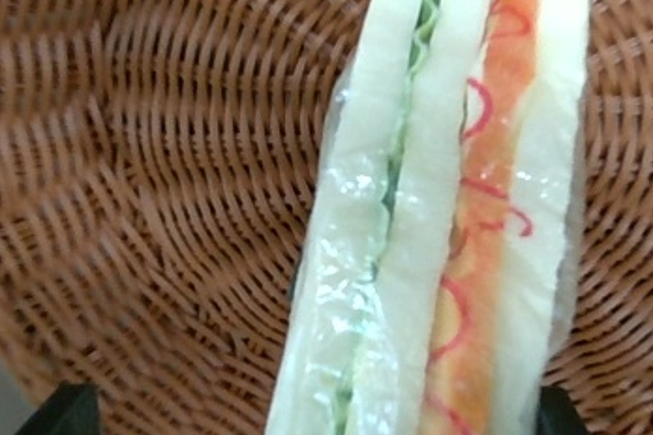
Q1. Swinging the camera to the left, is the basket at (104, 77) lost from view earlier or later than the middle of the current shot?
A1. Later.

Q2. A crop window starts centred on the image; to bring it closer to the sandwich at (455, 267), should it slide left or right?
A2. Right.

Q3. Turning the photo upside down by flipping it top to bottom, on which side would the basket at (104, 77) appear, left or right?
A3. Left.

